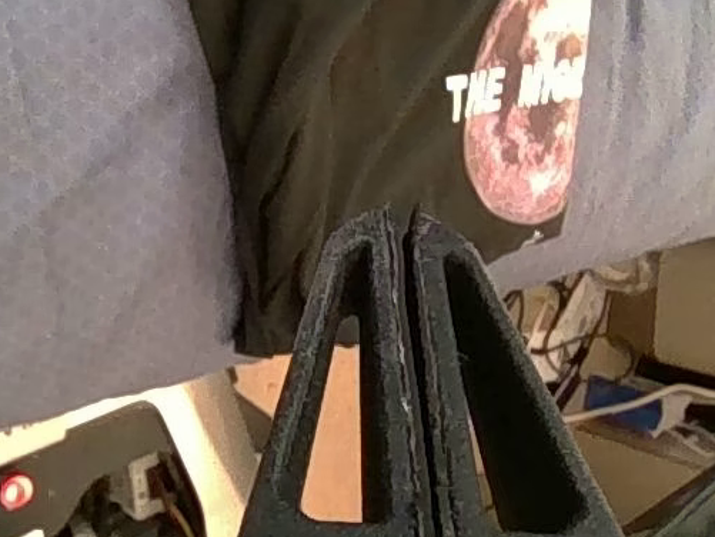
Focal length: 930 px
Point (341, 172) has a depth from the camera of 35.8 centimetres.
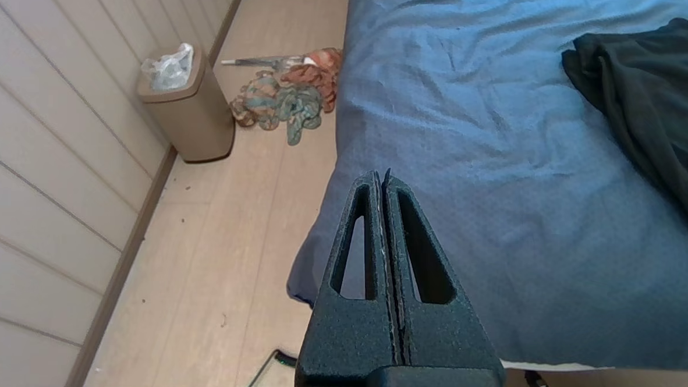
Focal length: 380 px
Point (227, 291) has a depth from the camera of 95.1 centimetres.
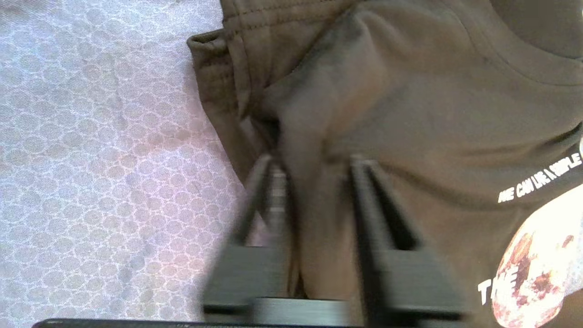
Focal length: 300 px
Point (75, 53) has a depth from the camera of 12.7 centimetres.
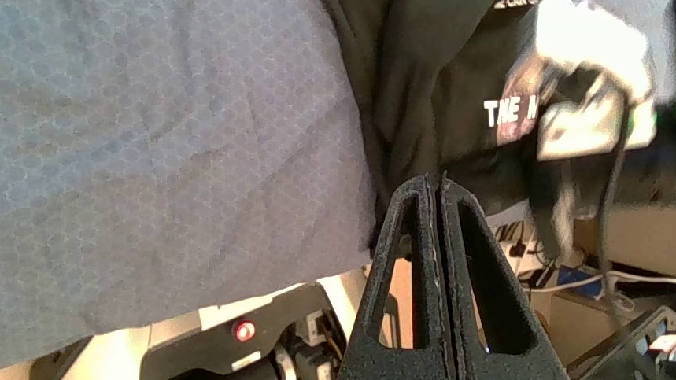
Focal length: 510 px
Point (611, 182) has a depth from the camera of 31.5 centimetres.
